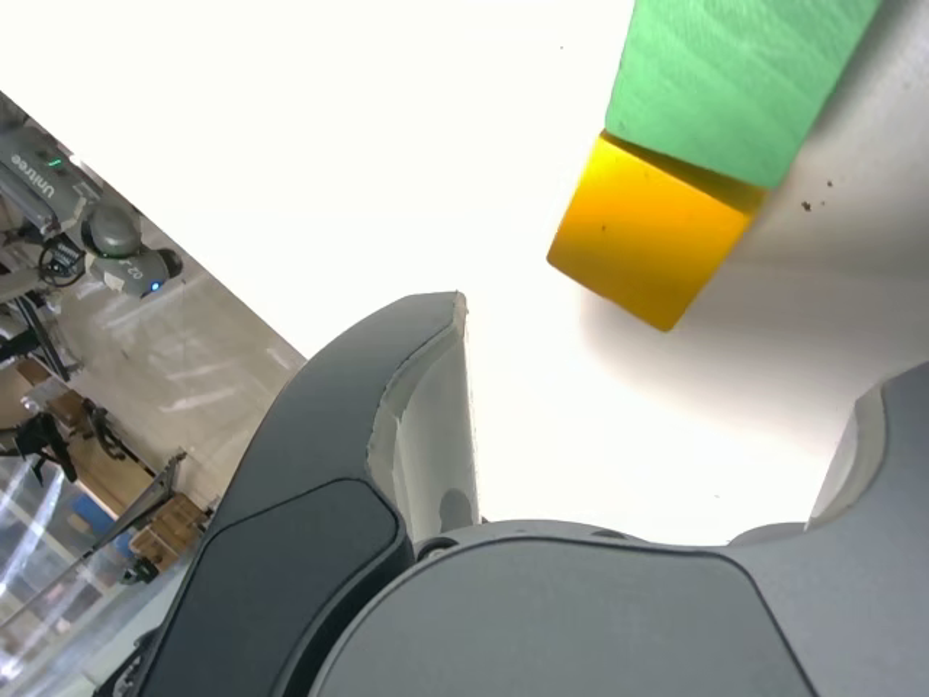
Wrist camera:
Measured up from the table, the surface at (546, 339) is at 0 cm.
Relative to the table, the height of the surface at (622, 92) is 4 cm.
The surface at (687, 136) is 4 cm above the table.
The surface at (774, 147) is 4 cm above the table.
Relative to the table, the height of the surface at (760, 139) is 4 cm.
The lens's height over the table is 16 cm.
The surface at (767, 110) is 4 cm above the table.
